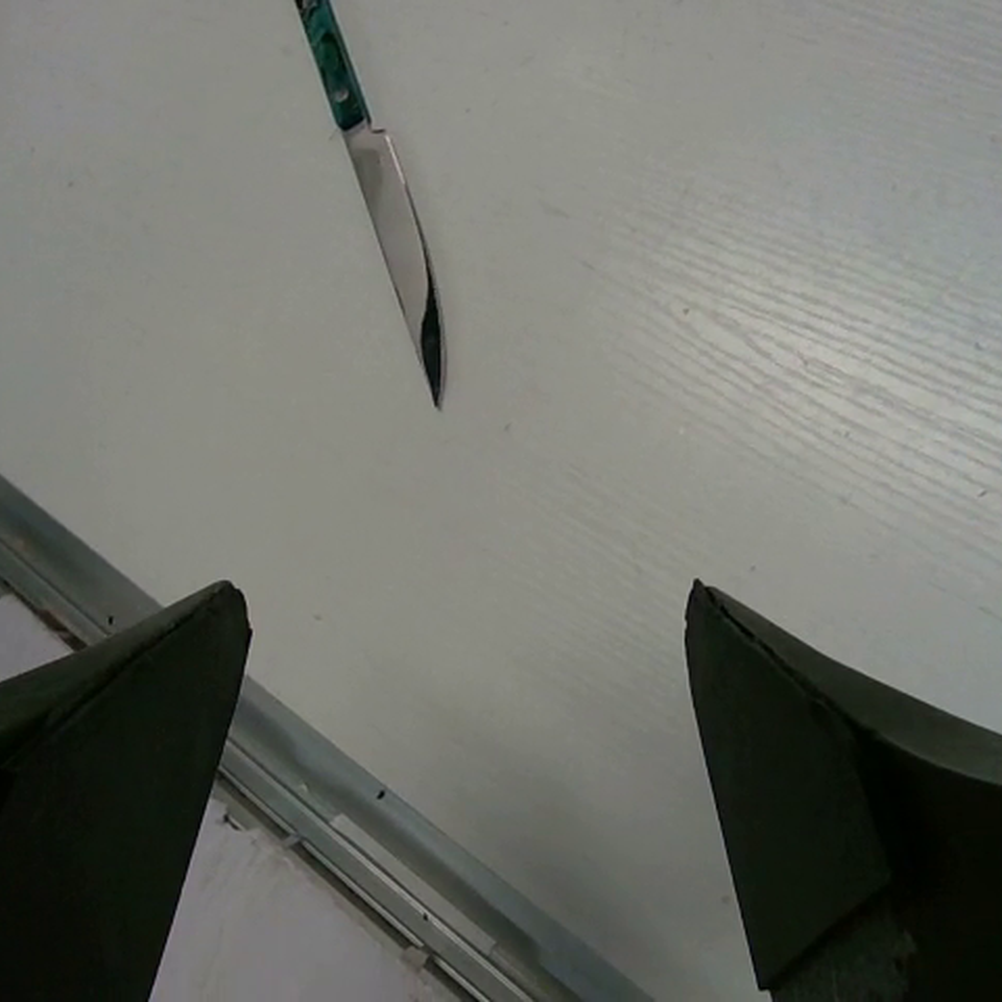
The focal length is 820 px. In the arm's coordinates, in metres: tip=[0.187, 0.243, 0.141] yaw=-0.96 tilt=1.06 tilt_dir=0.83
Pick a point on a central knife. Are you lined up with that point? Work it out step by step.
Central knife: at (391, 209)
Where the gripper would land, going straight down: (625, 613)
Error right in the picture ≈ -0.086 m
Error up in the picture ≈ 0.153 m
Picture right, in the arm's axes = (cos(yaw), sin(yaw)) = (cos(-0.96), sin(-0.96)) = (0.574, -0.819)
Picture up, in the arm's axes = (-sin(yaw), cos(yaw)) = (0.819, 0.574)
Move = error right × picture right + error up × picture up = -0.086 × (0.574, -0.819) + 0.153 × (0.819, 0.574) = (0.076, 0.158) m
Goal = tip + move = (0.187, 0.243) + (0.076, 0.158) = (0.263, 0.401) m
Length of the move = √(0.076² + 0.158²) = 0.175 m
Lined up (within 0.02 m)? 0.175 ≥ 0.02, so no
